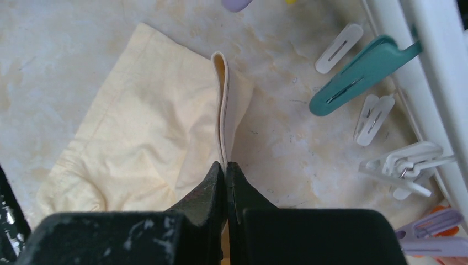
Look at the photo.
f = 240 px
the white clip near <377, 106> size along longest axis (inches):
2.2
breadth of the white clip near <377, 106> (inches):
1.0
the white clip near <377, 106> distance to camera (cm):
25.3
